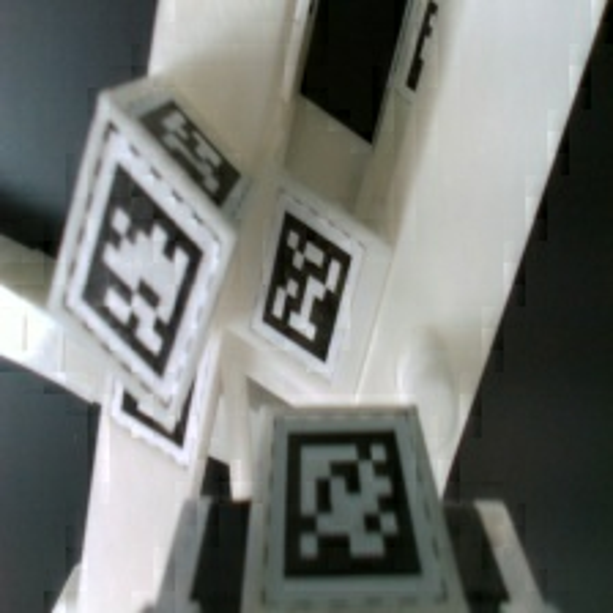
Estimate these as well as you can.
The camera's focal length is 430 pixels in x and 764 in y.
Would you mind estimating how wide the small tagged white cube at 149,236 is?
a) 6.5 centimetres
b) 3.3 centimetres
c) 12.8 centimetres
b
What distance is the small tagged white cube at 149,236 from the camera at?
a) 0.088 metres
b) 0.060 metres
a
